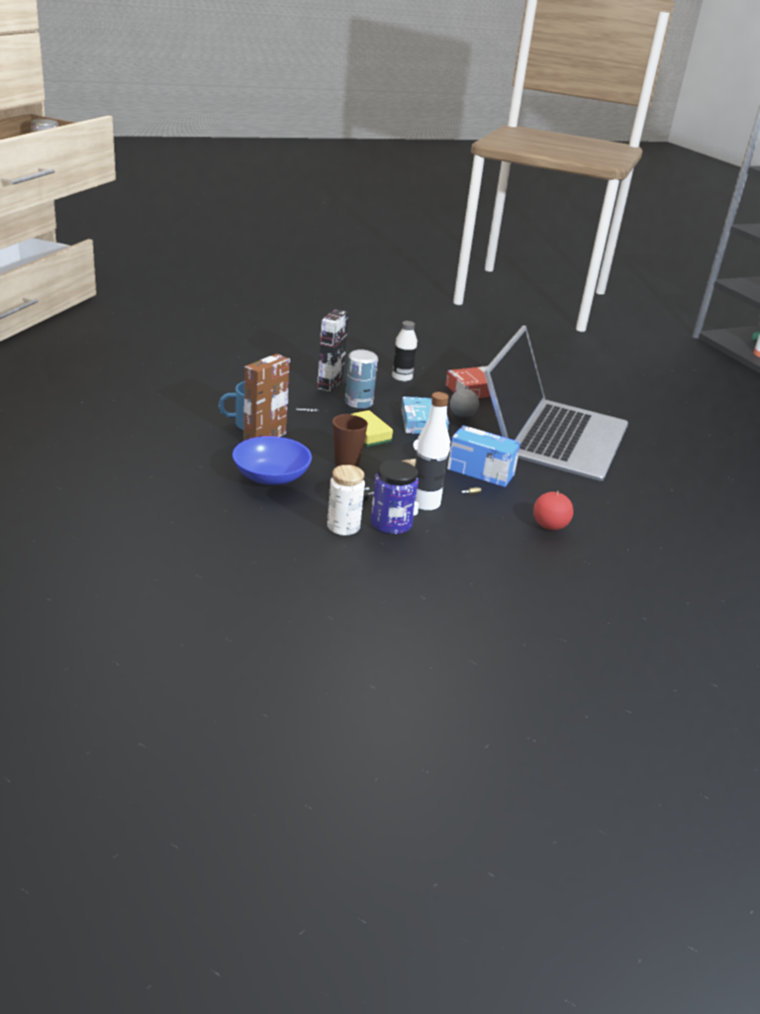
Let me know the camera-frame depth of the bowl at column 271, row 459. 1.91 meters
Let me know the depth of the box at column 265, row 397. 1.92 meters
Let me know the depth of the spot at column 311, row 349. 2.43 meters
